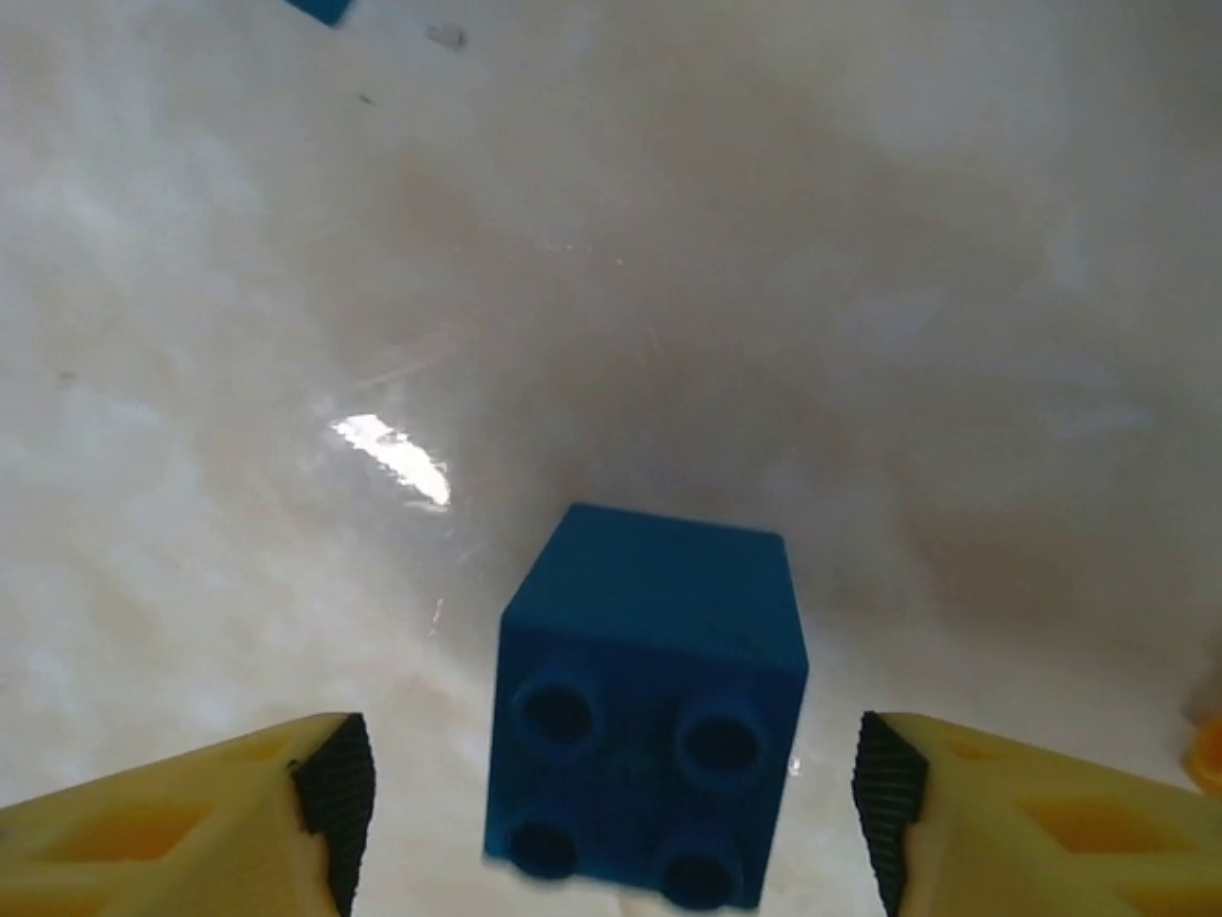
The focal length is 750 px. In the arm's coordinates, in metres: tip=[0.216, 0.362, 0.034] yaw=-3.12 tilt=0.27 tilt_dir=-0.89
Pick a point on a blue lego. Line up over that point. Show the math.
Blue lego: pixel (652, 705)
Spot straight below the gripper: (616, 750)
Offset right in the picture ≈ 0.006 m
Offset up in the picture ≈ 0.015 m
Picture right, in the arm's axes = (cos(yaw), sin(yaw)) = (cos(-3.12), sin(-3.12)) = (-1.000, -0.022)
Picture up, in the arm's axes = (-sin(yaw), cos(yaw)) = (0.022, -1.000)
Move = offset right × picture right + offset up × picture up = 0.006 × (-1.000, -0.022) + 0.015 × (0.022, -1.000) = (-0.006, -0.015) m
New position = tip + move = (0.216, 0.362) + (-0.006, -0.015) = (0.210, 0.347) m
Length of the move = √((-0.006)² + (-0.015)²) = 0.016 m
Lined up already (within 0.02 m)? 0.016 < 0.02, so yes
